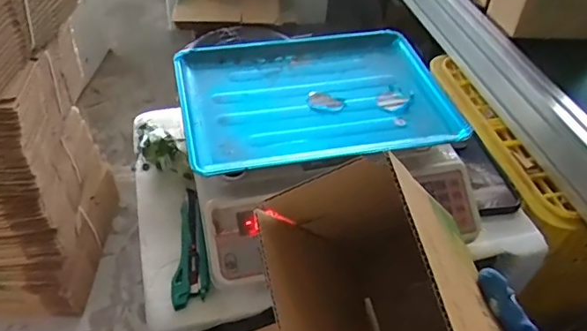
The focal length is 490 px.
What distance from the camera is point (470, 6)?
1014mm

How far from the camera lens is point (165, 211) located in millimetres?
631

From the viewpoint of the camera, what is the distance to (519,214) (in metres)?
0.712

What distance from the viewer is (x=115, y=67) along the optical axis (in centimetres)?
143.1

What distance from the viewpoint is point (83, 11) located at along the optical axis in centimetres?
131.5

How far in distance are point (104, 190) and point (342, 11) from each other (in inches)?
42.06

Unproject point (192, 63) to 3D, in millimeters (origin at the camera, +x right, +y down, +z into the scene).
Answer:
(-140, -142, 677)

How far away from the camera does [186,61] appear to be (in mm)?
678

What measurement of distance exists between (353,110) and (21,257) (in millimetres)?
526

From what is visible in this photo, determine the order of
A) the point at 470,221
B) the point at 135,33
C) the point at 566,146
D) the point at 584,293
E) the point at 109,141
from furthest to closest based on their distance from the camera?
the point at 135,33 → the point at 109,141 → the point at 584,293 → the point at 566,146 → the point at 470,221

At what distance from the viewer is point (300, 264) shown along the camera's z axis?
37.0 centimetres

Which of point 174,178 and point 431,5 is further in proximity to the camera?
point 431,5

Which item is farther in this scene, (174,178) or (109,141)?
(109,141)

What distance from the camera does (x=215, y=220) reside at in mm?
542

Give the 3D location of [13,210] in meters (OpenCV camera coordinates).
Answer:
(-0.377, 0.061, 0.652)

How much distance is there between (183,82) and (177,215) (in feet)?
0.572

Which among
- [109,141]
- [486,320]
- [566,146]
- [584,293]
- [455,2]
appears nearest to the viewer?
[486,320]

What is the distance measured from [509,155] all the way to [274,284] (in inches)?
24.46

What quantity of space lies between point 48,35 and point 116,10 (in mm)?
1216

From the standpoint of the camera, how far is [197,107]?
2.010ft

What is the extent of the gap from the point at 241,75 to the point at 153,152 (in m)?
0.160

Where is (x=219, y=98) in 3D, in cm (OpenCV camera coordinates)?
(-9.6, -8.8, 64.1)

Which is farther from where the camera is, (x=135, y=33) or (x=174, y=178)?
(x=135, y=33)
